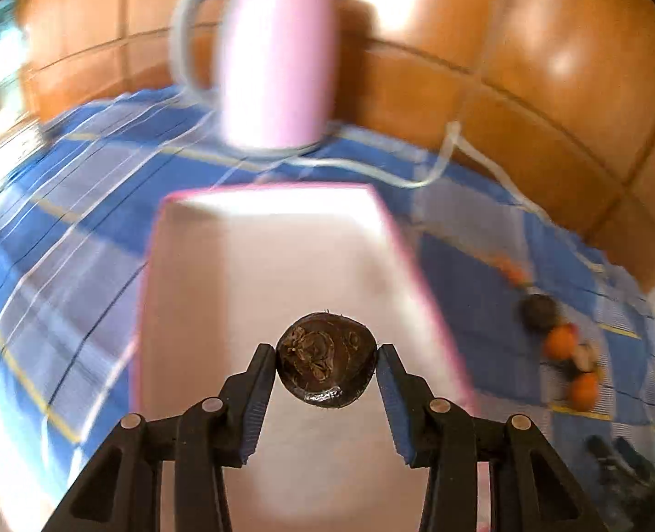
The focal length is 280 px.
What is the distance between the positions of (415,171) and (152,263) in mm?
334

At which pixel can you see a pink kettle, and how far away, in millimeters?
(277, 62), 232 millimeters

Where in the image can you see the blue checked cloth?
(52, 241)

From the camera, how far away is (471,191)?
368 mm

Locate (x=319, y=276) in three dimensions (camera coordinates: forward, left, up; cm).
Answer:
(21.6, 0.6, -0.8)

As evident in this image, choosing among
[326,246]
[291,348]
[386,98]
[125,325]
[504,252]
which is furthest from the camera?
[386,98]

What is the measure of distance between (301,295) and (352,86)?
0.38 metres

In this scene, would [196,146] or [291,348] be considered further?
[196,146]

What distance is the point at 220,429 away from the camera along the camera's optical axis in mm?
63

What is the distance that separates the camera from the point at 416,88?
1.207 ft

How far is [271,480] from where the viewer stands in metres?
0.12

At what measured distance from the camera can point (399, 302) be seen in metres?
0.21

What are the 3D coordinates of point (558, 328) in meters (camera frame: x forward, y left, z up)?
(0.211, -0.236, -0.061)

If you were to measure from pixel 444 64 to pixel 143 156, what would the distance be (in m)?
0.45

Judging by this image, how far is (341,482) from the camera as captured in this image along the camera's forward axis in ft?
0.41

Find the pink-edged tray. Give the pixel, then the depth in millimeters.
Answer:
(277, 241), 231 millimeters

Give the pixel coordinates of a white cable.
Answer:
(423,177)

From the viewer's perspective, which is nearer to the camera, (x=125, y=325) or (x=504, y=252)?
(x=125, y=325)

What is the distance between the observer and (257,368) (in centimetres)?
8.8

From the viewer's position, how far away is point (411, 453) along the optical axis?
0.06 meters

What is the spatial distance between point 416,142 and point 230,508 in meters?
0.51
